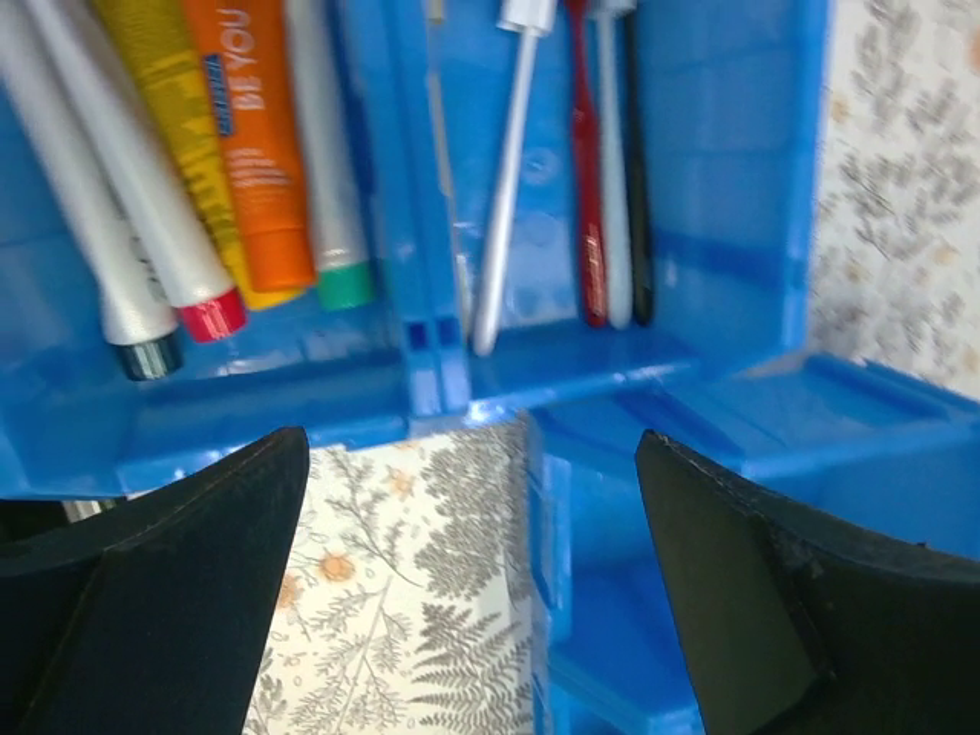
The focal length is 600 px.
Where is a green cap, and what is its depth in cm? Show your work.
Position in the image: (345, 287)
Edge pixels: (319, 293), (372, 282)
Size in pixels = √((372 - 319)² + (293 - 282)²) = 54 px
Real size ≈ 2.5 cm
Depth = focal length × real size / size in pixels = 600 × 2.5 / 54 = 27.8 cm
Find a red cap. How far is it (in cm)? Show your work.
Position in the image: (212, 320)
Edge pixels: (187, 328), (243, 307)
Size in pixels = √((243 - 187)² + (328 - 307)²) = 60 px
Real size ≈ 2.6 cm
Depth = focal length × real size / size in pixels = 600 × 2.6 / 60 = 26.0 cm
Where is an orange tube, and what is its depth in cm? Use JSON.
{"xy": [239, 34], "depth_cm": 23.0}
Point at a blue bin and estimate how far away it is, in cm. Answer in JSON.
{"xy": [862, 443], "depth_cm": 27.3}
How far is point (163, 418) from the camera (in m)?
0.286
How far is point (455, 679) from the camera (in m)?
0.412
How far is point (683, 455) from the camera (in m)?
0.122
